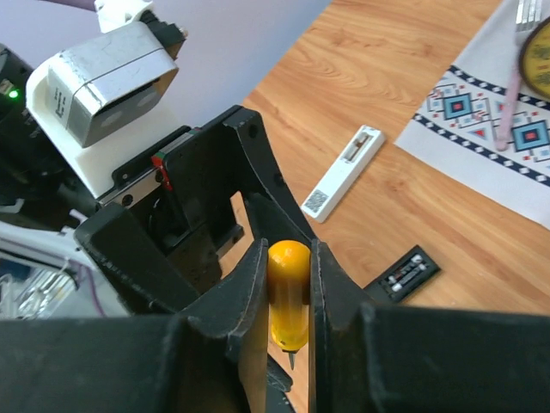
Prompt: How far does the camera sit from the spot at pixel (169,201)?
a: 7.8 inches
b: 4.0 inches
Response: a

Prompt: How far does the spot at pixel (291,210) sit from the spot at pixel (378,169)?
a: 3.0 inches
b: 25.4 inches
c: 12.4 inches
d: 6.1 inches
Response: c

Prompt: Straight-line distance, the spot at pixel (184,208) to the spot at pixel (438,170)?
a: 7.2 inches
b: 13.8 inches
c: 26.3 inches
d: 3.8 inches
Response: b

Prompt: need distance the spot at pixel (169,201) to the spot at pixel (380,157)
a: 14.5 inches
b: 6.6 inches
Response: a

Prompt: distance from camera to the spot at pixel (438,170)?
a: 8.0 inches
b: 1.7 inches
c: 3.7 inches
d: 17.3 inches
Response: d

